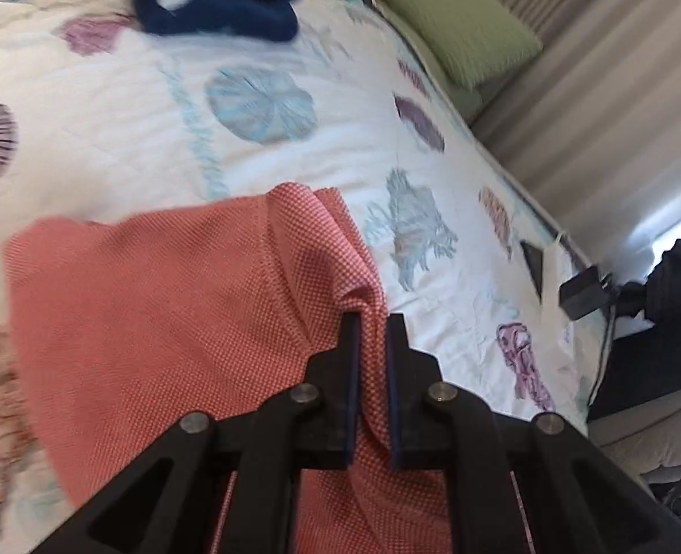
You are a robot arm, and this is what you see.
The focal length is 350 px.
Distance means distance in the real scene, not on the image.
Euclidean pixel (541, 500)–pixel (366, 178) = 29 cm
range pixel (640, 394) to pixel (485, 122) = 97 cm
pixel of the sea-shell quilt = (284, 51)
